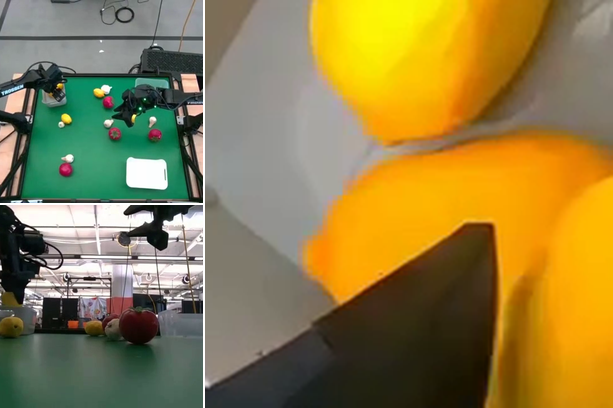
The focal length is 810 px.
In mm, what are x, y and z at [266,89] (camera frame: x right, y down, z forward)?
(-38, -32, 236)

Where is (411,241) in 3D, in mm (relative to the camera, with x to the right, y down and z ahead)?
(1, 8, 173)

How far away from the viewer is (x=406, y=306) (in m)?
0.083

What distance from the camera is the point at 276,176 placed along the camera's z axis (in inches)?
9.40

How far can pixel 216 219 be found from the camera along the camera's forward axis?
238 mm

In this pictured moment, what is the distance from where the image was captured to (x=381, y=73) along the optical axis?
183 mm

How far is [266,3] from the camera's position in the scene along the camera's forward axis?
9.01 inches

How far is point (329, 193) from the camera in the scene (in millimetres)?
234

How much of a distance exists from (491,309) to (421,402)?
0.092 feet

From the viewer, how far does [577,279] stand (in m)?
0.091

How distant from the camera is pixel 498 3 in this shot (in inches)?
7.10

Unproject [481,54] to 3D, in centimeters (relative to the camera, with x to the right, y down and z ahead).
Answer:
(1.7, -3.4, 18.2)

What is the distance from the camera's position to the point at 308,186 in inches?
9.28
